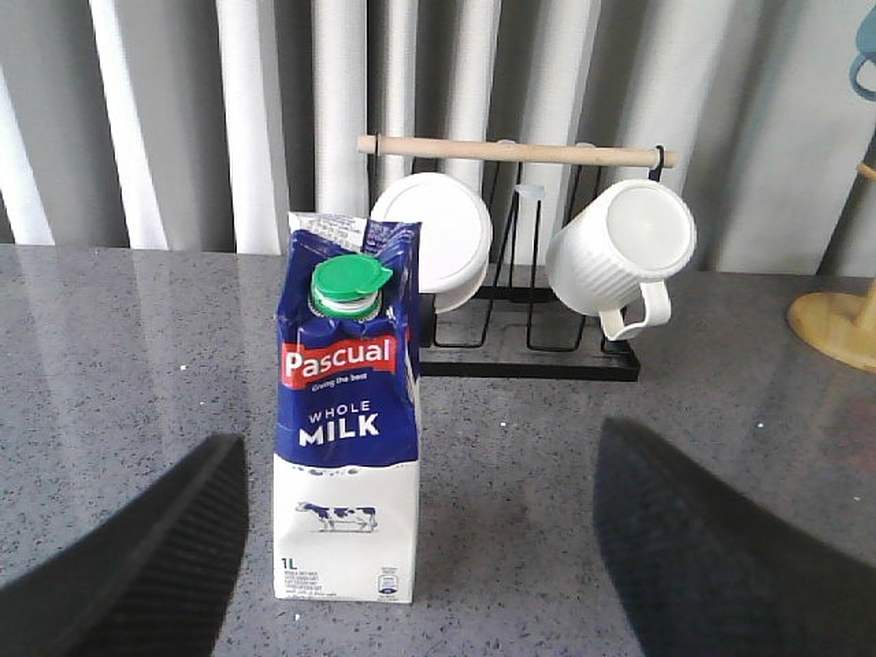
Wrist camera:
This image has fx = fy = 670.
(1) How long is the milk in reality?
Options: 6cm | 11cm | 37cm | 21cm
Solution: 21cm
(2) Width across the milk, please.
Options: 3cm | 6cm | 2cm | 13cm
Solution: 6cm
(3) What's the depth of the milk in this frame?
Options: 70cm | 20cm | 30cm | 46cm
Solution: 30cm
